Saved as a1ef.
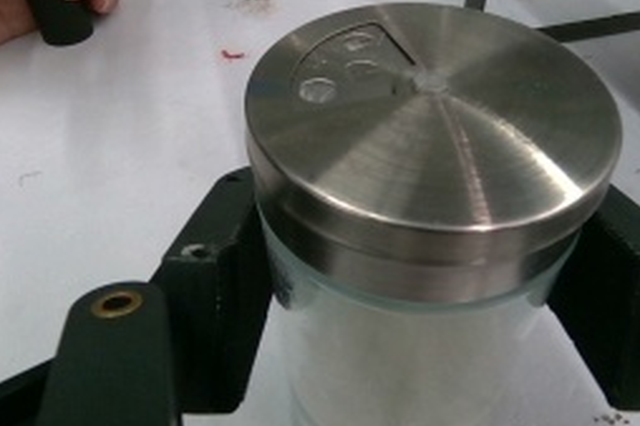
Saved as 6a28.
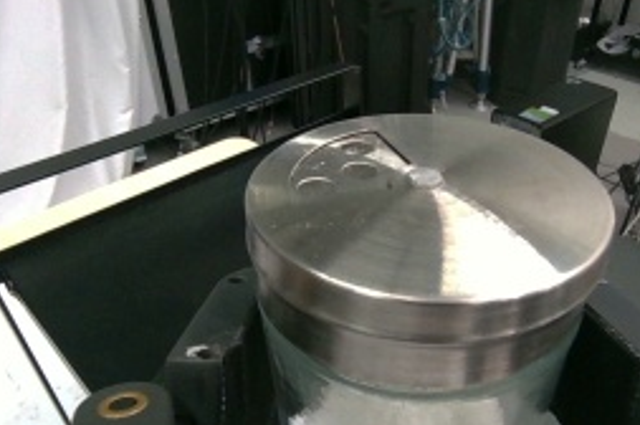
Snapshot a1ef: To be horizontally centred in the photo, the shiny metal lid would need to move left.
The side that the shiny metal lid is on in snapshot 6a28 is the right.
